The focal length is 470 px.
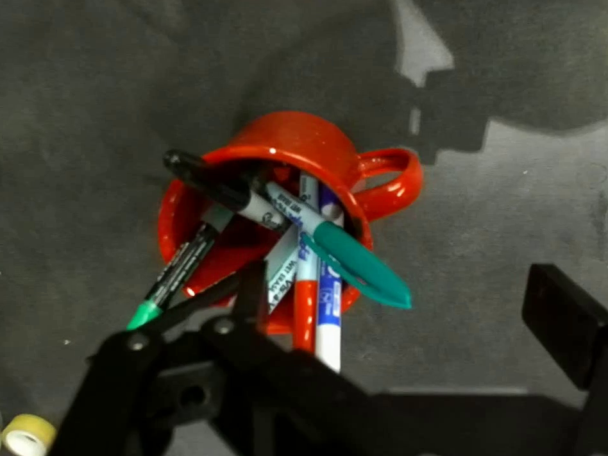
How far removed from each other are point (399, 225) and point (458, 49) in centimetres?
10.0

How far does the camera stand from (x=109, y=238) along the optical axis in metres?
0.310

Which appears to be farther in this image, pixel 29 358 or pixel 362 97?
pixel 29 358

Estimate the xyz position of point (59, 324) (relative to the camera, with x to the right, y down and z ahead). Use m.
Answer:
(-0.182, 0.072, 0.355)

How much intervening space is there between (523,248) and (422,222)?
6.0 centimetres

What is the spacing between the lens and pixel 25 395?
0.400 metres

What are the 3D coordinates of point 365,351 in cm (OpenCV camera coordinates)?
(4.2, 8.5, 32.0)

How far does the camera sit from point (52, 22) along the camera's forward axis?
0.824ft

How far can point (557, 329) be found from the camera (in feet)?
0.457

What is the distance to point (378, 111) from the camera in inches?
9.70

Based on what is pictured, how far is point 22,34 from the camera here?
0.257m

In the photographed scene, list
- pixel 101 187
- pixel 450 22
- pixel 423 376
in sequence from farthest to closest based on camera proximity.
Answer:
1. pixel 423 376
2. pixel 101 187
3. pixel 450 22

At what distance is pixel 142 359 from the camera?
10.0 centimetres

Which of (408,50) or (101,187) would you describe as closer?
(408,50)

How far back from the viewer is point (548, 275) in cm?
14.5

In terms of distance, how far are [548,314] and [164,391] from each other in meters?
0.115
